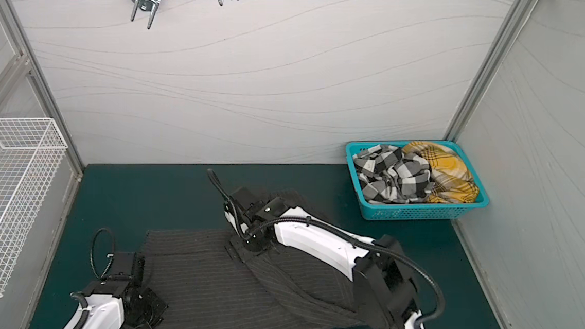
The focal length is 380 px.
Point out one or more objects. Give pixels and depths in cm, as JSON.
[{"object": "teal plastic basket", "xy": [372, 211], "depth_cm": 106.5}, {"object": "black white checked shirt", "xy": [387, 174], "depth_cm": 111.9}]
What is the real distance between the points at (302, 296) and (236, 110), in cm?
56.5
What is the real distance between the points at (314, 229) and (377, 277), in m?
0.14
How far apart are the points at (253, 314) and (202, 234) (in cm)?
27.6
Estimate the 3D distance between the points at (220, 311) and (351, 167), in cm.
56.3
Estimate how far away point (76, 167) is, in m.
1.25
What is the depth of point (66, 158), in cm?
121.0
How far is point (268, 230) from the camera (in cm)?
71.5
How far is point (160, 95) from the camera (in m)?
1.07
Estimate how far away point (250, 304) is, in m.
0.94
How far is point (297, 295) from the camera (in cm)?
89.7
